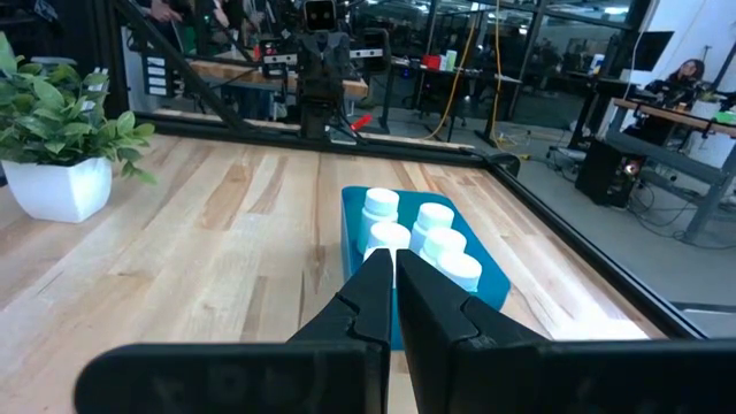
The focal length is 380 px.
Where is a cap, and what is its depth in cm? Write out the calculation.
Position in the image: (458, 266)
Endpoints: (440, 254), (478, 280)
Apparent size = √((478 - 440)² + (280 - 254)²) = 46 px
Physical size ≈ 3.7 cm
Distance = focal length · physical size / apparent size = 380 · 3.7 / 46 = 30.6 cm
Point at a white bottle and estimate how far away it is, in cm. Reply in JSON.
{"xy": [435, 216], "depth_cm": 36.3}
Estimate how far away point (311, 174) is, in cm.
62.9
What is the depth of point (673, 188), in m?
3.024
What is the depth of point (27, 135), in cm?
33.2
